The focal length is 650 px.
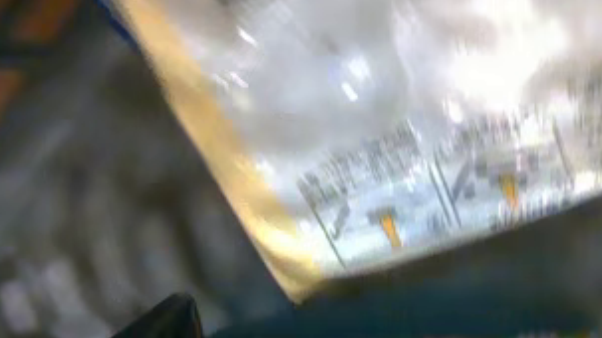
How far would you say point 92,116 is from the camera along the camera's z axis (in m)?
0.206

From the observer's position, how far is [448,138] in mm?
147

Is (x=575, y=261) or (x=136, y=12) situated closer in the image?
(x=136, y=12)

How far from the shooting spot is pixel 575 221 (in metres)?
0.180

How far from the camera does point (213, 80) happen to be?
140 mm

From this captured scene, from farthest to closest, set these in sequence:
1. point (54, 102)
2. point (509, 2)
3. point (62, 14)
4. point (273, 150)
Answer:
point (54, 102) > point (62, 14) > point (273, 150) > point (509, 2)

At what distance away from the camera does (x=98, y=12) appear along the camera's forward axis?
188 mm

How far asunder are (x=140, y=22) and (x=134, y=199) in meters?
0.088

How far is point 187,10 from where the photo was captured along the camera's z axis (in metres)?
0.131

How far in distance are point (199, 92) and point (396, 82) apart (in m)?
0.042

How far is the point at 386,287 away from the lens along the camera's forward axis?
197 mm

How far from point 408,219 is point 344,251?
1.9 cm

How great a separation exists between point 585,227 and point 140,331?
137 mm

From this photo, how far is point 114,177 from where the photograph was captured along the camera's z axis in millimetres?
211

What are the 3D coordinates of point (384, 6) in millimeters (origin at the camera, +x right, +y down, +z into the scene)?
(17, -33, 128)

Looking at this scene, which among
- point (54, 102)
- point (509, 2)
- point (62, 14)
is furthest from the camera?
point (54, 102)

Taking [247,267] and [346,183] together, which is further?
[247,267]

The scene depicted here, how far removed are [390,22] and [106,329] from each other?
0.479 feet

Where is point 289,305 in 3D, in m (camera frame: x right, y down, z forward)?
(-0.002, 0.041, 0.207)

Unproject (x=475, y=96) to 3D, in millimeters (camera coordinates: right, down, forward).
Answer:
(39, -16, 140)

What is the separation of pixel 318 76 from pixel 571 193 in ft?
0.227

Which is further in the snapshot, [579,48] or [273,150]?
[273,150]

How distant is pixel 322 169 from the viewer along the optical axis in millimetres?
154
